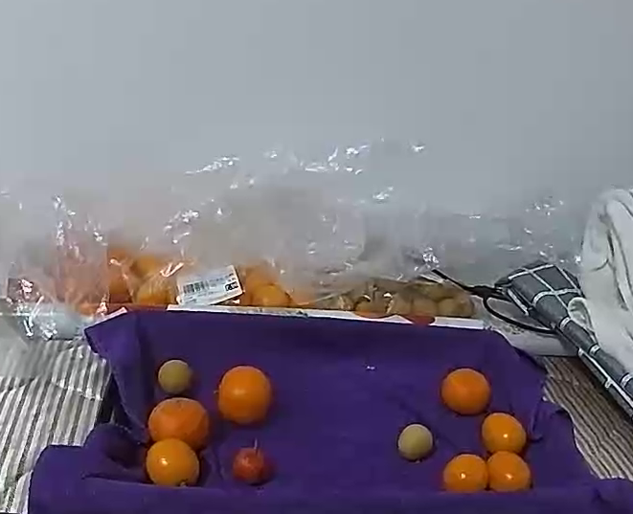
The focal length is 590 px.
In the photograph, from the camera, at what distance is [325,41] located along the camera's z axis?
1.929 feet

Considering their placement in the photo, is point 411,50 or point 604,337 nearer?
point 604,337

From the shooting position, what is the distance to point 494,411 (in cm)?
44.9

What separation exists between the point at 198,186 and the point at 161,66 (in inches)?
5.19

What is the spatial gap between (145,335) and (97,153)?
9.14 inches

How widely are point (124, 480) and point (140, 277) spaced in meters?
0.267

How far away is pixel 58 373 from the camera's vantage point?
1.448 feet

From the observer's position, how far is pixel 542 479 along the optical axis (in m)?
0.381

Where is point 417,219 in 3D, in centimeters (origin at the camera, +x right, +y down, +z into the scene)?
(10.0, -3.9, 58.3)

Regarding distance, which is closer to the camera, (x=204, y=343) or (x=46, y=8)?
(x=204, y=343)

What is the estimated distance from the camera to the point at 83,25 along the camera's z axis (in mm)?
532

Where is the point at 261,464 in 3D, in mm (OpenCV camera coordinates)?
(-33, 129, 350)

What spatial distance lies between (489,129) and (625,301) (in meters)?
0.255

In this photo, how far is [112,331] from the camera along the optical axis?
1.449ft

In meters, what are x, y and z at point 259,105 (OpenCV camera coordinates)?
(-0.056, -0.159, 0.599)

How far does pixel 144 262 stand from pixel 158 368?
0.442ft

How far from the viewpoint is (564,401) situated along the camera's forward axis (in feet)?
1.633

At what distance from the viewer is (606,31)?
635mm

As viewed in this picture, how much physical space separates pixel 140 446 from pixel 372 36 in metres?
0.463

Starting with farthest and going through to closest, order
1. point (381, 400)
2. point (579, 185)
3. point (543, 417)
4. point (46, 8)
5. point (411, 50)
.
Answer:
point (579, 185)
point (411, 50)
point (46, 8)
point (381, 400)
point (543, 417)

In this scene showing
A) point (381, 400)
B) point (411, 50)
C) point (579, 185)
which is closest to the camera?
point (381, 400)

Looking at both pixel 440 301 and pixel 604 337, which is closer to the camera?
pixel 604 337

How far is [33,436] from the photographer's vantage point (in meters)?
0.368
